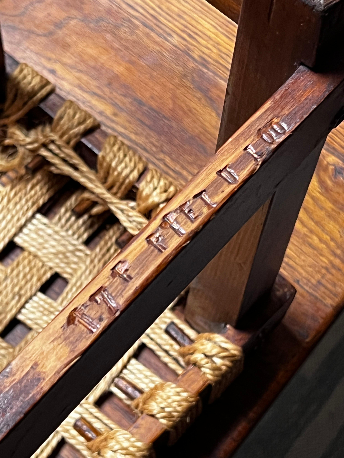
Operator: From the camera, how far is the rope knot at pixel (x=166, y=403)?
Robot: 47.8 cm
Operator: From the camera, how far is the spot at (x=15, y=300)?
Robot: 53.2 cm
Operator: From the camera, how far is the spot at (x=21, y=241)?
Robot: 54.6 cm
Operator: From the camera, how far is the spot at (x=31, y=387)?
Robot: 33.5 cm
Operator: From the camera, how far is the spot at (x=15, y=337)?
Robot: 52.9 cm
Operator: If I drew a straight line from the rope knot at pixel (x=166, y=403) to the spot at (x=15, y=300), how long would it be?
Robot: 11.3 cm
